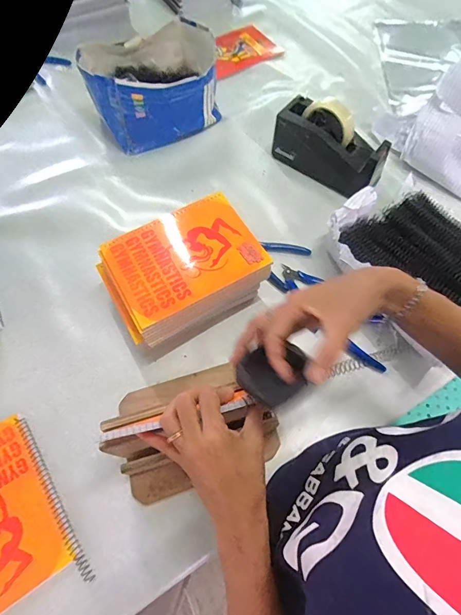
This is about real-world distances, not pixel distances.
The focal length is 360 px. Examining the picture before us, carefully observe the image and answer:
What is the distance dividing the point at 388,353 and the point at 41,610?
518 millimetres

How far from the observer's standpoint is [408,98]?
0.743m

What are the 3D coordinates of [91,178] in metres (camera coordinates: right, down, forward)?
(-0.253, -0.235, 0.660)

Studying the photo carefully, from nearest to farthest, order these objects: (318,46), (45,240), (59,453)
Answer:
1. (59,453)
2. (45,240)
3. (318,46)

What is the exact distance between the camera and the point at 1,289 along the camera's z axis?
1.839 ft

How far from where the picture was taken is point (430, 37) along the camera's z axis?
0.822 meters

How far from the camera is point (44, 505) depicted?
17.27 inches

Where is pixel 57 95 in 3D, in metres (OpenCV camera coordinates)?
(-0.357, -0.436, 0.745)

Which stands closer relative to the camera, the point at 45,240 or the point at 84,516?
the point at 84,516

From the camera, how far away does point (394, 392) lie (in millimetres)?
511

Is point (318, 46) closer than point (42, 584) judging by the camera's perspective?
No

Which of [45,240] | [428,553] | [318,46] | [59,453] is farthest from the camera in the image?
[318,46]

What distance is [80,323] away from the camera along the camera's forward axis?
1.790 ft

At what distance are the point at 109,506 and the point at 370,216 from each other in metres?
0.573

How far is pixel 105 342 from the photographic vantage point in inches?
21.05

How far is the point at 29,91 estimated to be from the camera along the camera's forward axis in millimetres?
751

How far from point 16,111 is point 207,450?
0.788 metres

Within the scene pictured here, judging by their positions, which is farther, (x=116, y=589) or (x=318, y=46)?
(x=318, y=46)

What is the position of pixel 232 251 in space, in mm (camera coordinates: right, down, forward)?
(3, -77, 502)

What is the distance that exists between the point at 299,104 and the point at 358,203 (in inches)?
8.91

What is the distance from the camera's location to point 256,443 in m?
0.348

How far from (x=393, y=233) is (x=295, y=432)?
1.146 feet

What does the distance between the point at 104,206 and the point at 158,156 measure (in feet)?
0.491
